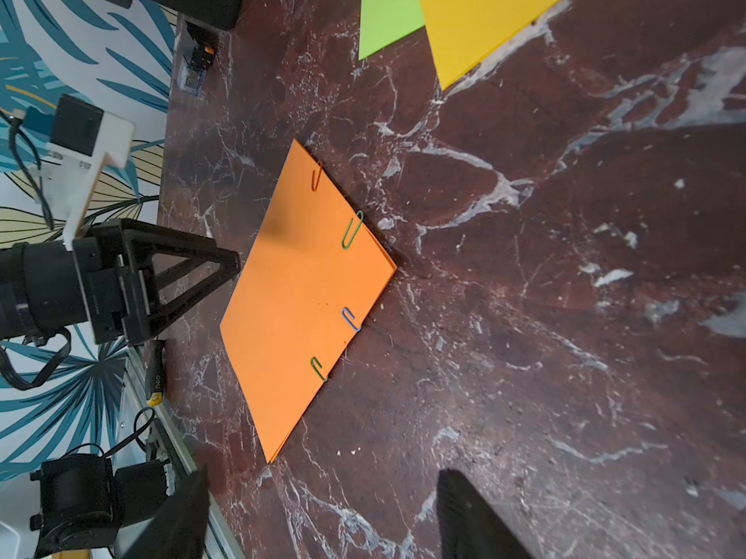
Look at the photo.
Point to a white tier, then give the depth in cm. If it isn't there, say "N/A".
N/A

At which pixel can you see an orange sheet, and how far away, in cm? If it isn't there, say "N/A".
column 291, row 321, 31.2cm

